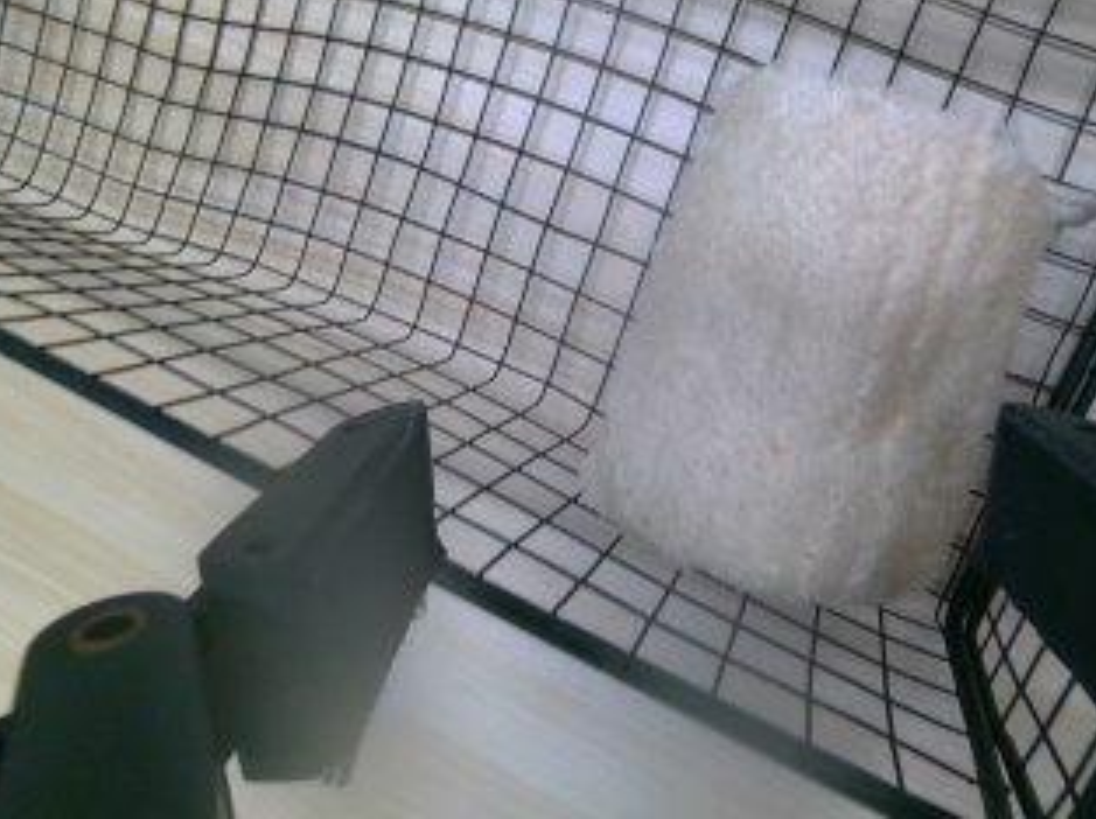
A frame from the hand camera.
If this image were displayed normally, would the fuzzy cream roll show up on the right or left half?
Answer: right
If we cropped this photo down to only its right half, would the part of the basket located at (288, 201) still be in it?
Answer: no
